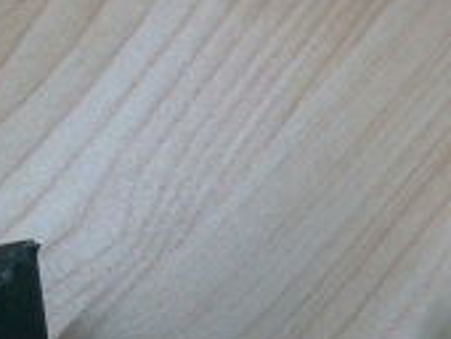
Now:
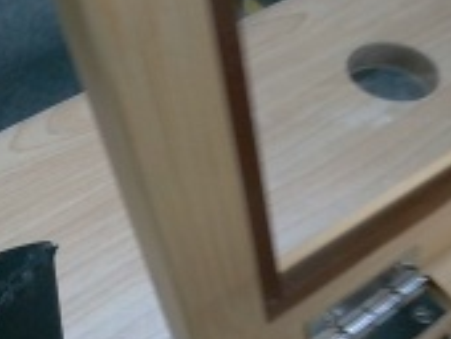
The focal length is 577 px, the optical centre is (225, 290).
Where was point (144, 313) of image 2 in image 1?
out of view
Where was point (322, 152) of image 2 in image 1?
out of view
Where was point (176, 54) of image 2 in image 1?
out of view
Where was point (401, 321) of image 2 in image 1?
out of view
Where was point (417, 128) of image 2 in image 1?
out of view
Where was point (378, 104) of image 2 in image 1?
out of view
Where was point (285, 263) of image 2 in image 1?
out of view
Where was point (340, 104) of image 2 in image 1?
out of view
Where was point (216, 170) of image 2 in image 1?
out of view
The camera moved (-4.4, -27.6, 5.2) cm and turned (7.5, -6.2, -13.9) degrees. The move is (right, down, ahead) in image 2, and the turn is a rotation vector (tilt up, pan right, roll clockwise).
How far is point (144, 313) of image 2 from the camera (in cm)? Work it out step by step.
In image 1: out of view, so can't triangulate
Estimated depth ~ 22.6 cm
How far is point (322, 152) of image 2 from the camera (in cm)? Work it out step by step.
In image 1: out of view, so can't triangulate
Estimated depth ~ 27.6 cm
